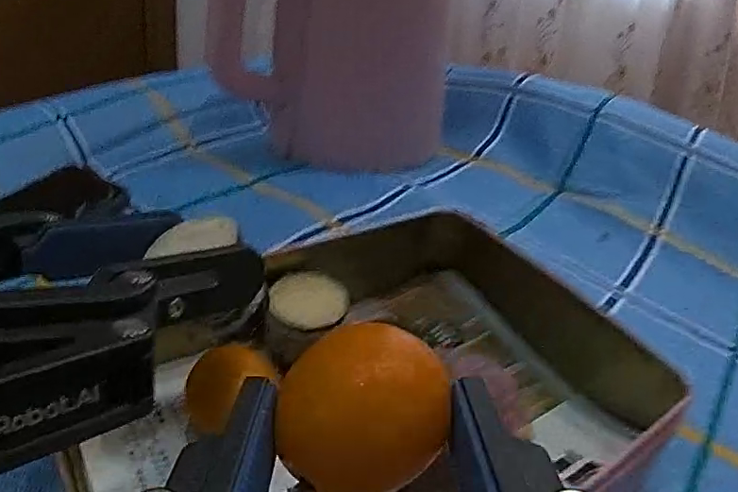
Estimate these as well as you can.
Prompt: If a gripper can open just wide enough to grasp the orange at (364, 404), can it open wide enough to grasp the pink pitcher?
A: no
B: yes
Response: A

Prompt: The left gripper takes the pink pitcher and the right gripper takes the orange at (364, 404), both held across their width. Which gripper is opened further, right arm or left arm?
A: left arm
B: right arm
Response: A

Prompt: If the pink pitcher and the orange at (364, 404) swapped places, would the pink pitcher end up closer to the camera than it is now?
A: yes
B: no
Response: A

